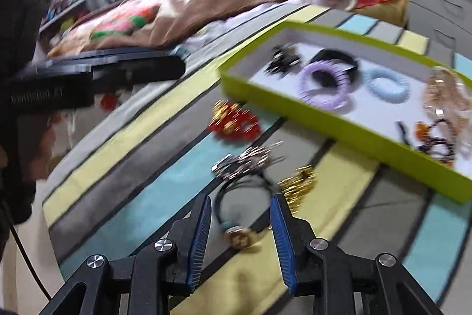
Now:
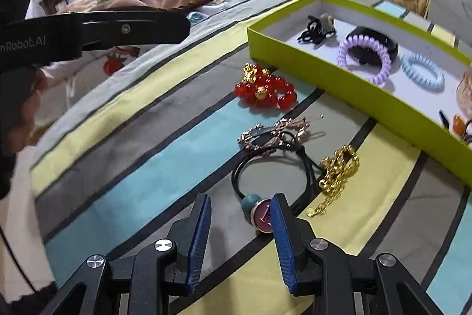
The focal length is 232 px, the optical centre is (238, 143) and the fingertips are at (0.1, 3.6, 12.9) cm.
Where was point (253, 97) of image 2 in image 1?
[222, 133]
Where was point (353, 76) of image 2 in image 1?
[309, 104]
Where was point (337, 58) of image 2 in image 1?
[299, 84]
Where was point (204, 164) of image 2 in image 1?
[186, 192]
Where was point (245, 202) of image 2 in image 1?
[223, 224]
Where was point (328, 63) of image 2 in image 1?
[286, 95]
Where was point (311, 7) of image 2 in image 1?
[279, 36]
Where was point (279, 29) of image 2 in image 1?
[248, 62]
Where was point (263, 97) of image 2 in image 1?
[229, 132]
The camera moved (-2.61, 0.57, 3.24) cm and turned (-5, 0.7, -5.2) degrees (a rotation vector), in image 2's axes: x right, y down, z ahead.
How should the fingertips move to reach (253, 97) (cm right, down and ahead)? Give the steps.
Match in image 1: (222, 133)
Lens distortion: small
With the camera's turn undone = (222, 133) rotated by (5, -0.7, 5.2) degrees = (221, 111)
Parallax in x = 221 − 253 = -32 px
Pixels from centre = 221 − 238 = -17 px
Depth = (focal length × move right − pixels from centre × move ahead) ÷ parallax = (232 × (-2.61) − (-17) × 3.24) ÷ (-32) = (-605.52 − (-55.08)) ÷ (-32) = -550.44 ÷ (-32) = 17.2 cm
Right of the camera = (x − centre x) × depth ÷ focal length = (253 − 238) × 17.2 ÷ 232 = 1.1 cm
Down from the camera = (y − centre y) × depth ÷ focal length = (97 − 143) × 17.2 ÷ 232 = -3.4 cm
Offset = (right, down, depth) − fingertips = (1.1, -3.4, 17.2) − (0.1, 3.6, 12.9) = (1.0, -7.0, 4.3) cm
Would the fingertips close on that exact spot? no
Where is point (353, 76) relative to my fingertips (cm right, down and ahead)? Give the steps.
Match in image 1: (309, 104)
Lens distortion: too large to triangulate
Depth by eye ≈ 14.8 cm
Right of the camera ≈ 8.3 cm
Down from the camera ≈ -4.9 cm
Offset = (right, down, depth) − fingertips = (8.3, -4.9, 14.8) − (0.1, 3.6, 12.9) = (8.2, -8.5, 1.9) cm
Would the fingertips close on that exact spot? no
